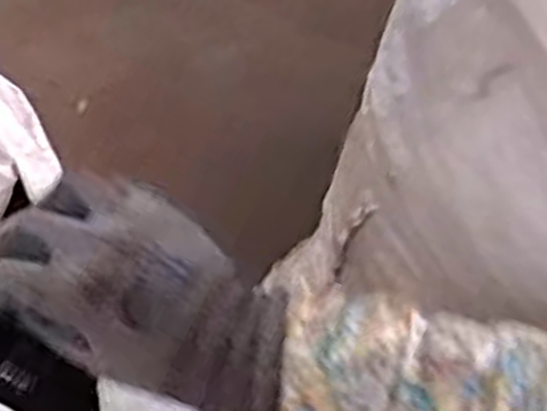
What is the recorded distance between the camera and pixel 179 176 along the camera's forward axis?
5.246 ft

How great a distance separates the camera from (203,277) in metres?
0.419

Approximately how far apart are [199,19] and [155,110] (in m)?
0.164

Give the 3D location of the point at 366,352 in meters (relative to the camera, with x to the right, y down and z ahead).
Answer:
(0.036, 0.061, 0.414)

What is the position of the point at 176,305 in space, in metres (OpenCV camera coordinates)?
(-0.042, 0.043, 0.407)

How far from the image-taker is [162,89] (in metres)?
1.561

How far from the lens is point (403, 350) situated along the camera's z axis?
1.379ft

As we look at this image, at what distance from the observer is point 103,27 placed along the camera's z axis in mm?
1545

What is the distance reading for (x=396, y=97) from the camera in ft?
2.431

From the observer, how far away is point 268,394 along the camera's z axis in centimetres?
40.8

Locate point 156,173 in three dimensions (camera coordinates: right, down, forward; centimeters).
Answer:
(-19.6, -5.5, 158.1)

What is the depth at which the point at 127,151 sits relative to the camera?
5.060 feet

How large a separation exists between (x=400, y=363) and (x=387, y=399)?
0.68 inches

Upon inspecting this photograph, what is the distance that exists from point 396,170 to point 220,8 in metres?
0.882

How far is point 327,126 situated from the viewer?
156.5 centimetres

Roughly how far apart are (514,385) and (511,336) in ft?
0.098

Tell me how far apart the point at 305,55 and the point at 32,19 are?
17.76 inches
